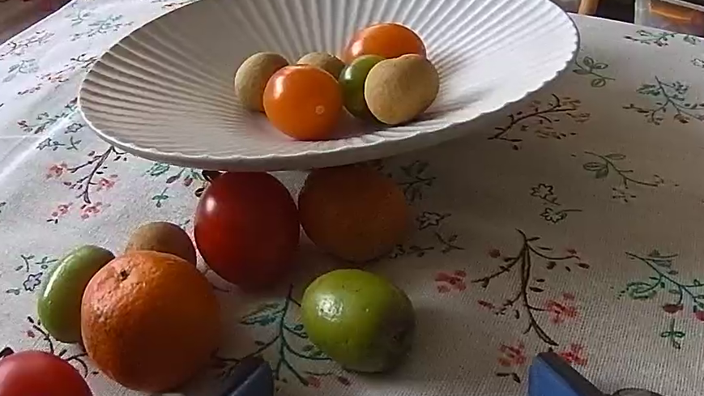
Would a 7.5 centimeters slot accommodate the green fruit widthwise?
Yes
